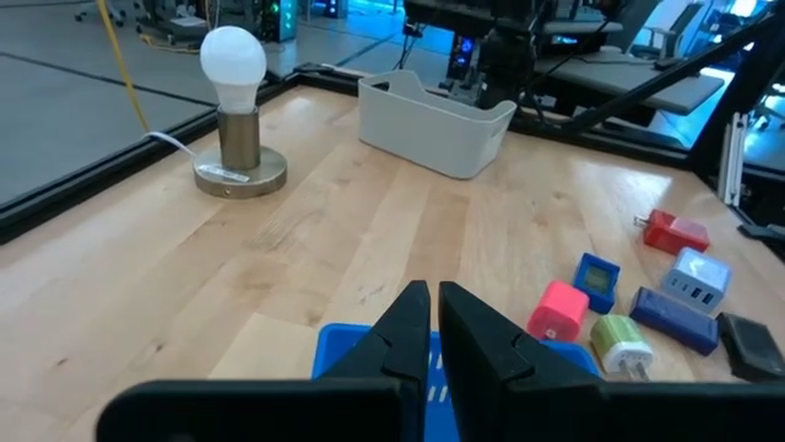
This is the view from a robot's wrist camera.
Let me know the depth of the dark blue block at (658, 312). Roughly 33.2 centimeters.
how much to nudge the hand left or right for the red adapter at (559, 312) Right by 11.0 centimeters.
What's the lateral misalignment of the dark blue block at (658, 312) relative to the jaws? Right by 21.1 centimeters.
